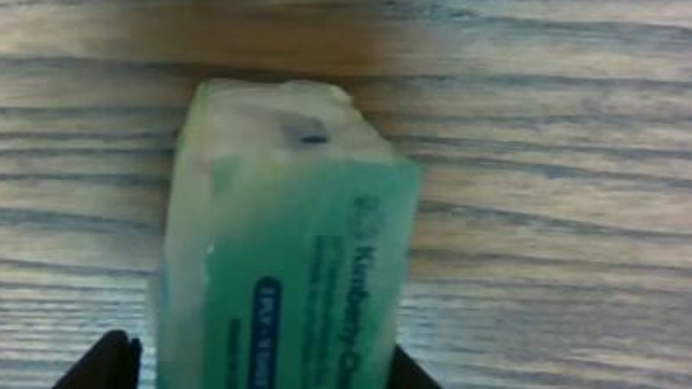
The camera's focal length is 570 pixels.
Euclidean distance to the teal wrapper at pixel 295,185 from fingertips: 46 mm
